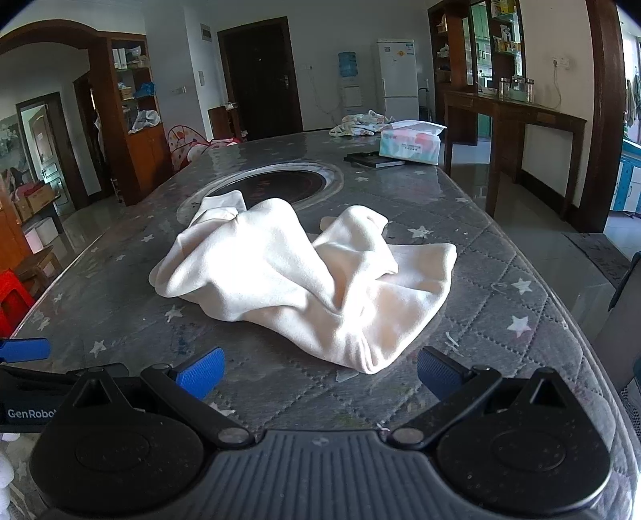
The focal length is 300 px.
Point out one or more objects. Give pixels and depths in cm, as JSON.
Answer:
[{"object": "wooden sideboard", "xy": [517, 120], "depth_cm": 121.4}]

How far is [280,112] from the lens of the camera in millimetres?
3913

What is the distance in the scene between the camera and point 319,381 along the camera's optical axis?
7.48 inches

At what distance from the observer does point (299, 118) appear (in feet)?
12.975

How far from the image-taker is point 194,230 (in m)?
0.245

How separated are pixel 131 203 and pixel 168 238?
329.8cm

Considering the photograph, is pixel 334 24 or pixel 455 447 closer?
pixel 455 447

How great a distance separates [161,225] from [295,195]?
0.780 ft

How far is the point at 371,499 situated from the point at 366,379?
15.3 centimetres

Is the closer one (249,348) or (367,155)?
(249,348)

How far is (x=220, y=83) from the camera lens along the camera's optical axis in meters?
3.455

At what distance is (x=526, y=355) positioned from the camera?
0.176 m

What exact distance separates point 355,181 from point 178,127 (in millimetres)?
3632

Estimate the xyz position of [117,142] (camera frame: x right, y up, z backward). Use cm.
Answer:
(-221.3, 147.7, -245.4)

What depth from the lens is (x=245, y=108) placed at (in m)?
3.873

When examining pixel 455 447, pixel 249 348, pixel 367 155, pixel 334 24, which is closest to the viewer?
pixel 455 447

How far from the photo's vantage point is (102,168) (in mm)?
3157

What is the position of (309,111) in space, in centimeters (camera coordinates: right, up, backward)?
(-15.1, 240.6, -386.0)
